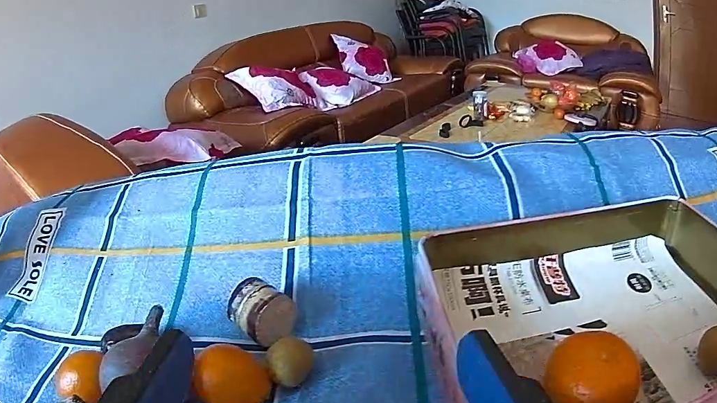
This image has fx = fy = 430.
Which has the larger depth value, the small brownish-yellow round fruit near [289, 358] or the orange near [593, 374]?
The small brownish-yellow round fruit
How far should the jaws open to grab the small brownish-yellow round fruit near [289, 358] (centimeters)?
2.3 centimeters
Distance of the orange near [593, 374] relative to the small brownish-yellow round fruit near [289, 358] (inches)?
5.6 inches
